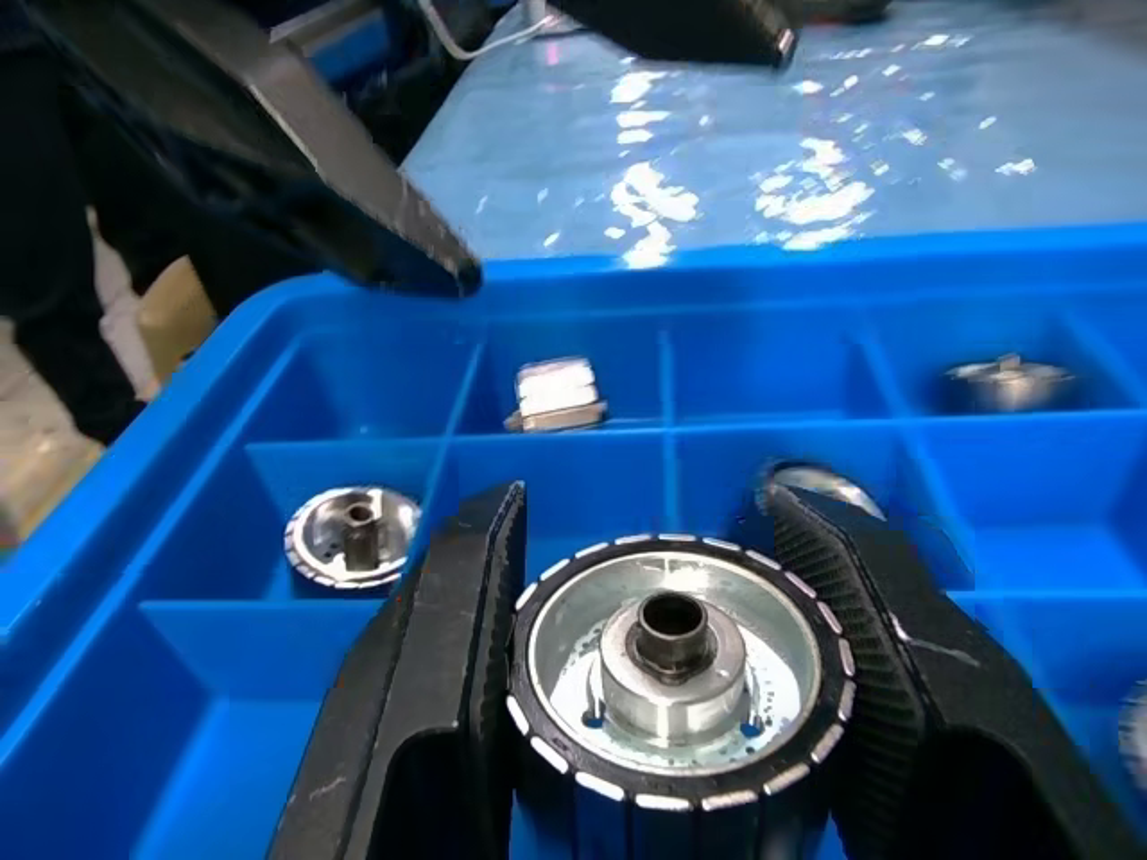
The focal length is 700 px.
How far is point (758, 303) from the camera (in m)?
0.184
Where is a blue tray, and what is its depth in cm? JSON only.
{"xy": [169, 658], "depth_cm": 14.2}
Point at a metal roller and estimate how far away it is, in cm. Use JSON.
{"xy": [683, 688], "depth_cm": 6.7}
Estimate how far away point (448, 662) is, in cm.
6.3
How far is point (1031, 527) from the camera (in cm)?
16.2
